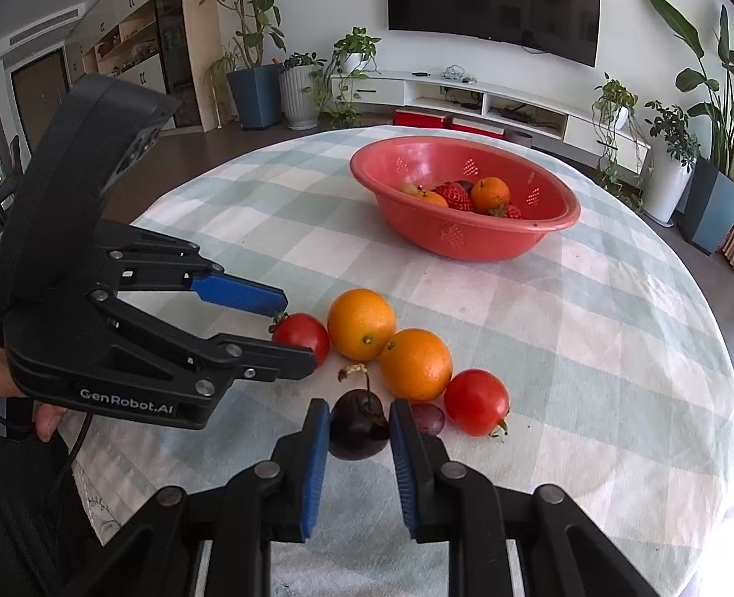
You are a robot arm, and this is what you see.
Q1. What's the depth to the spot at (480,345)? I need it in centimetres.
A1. The spot at (480,345) sits about 19.3 centimetres away.

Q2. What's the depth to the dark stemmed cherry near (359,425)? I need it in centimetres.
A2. The dark stemmed cherry near (359,425) sits about 11.6 centimetres away.

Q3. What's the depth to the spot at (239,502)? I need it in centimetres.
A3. The spot at (239,502) sits about 6.0 centimetres away.

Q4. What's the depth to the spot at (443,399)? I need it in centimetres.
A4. The spot at (443,399) sits about 15.2 centimetres away.

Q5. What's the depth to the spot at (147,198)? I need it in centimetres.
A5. The spot at (147,198) sits about 162.6 centimetres away.

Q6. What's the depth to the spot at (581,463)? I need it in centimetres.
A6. The spot at (581,463) sits about 13.2 centimetres away.

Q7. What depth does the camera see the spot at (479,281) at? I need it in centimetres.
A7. About 23.4 centimetres from the camera.

